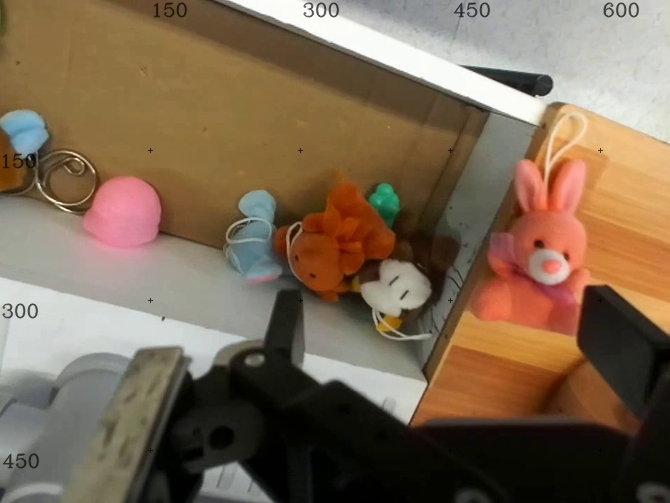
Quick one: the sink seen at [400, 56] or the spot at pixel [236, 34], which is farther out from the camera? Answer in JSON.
{"estimate": "spot at pixel [236, 34]"}
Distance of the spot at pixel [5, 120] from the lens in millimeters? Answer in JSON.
{"estimate_mm": 290}
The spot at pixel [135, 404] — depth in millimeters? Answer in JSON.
{"estimate_mm": 91}
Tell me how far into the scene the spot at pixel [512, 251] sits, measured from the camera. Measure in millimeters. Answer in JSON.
{"estimate_mm": 222}
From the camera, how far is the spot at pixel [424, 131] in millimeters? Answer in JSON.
{"estimate_mm": 320}
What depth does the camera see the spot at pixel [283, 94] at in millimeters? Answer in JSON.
{"estimate_mm": 309}
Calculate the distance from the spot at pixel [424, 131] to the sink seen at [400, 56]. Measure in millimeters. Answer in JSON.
{"estimate_mm": 77}
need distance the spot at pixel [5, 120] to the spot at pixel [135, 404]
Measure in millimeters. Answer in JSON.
{"estimate_mm": 266}
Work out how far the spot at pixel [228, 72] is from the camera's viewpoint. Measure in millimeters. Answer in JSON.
{"estimate_mm": 303}
